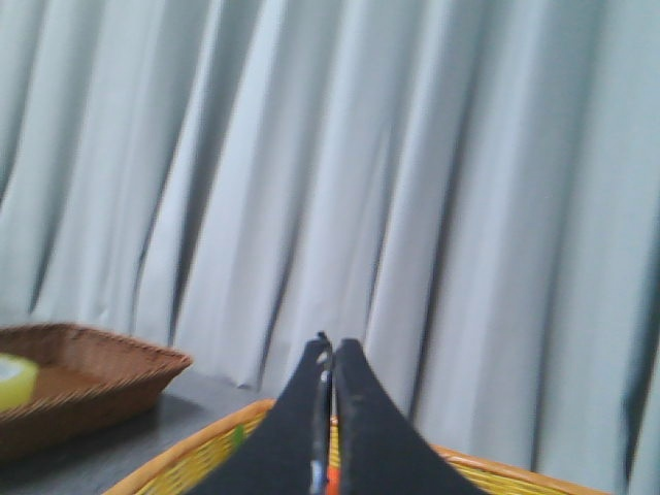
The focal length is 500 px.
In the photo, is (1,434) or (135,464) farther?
(135,464)

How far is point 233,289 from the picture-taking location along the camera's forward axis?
0.804 metres

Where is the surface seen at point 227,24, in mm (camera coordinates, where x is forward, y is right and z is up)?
(868, -182, 363)

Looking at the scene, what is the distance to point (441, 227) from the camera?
72.1cm

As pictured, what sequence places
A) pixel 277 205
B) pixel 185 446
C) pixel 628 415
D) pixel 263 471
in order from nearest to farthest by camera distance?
1. pixel 263 471
2. pixel 185 446
3. pixel 628 415
4. pixel 277 205

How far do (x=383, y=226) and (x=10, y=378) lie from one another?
0.476 metres

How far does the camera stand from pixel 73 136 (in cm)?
103.0

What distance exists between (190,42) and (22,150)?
1.389 feet

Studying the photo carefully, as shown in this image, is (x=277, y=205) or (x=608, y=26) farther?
(x=277, y=205)

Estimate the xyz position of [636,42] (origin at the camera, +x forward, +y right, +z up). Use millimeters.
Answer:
(628, 373, 239)

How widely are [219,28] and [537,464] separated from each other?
0.809 meters

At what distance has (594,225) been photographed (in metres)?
0.633

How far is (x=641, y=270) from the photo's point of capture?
23.67 inches

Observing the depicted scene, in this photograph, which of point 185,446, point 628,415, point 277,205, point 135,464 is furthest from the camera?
point 277,205

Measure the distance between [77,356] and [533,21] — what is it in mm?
762

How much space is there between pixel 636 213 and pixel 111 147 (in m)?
0.853

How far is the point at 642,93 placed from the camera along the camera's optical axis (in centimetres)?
62.0

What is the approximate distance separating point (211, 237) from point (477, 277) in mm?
427

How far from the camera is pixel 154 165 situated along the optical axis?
89.5cm

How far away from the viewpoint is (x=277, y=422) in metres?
0.079

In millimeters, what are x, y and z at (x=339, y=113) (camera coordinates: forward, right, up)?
(735, 8, 179)

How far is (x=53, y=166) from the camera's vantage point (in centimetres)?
101.8

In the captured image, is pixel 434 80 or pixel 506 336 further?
pixel 434 80
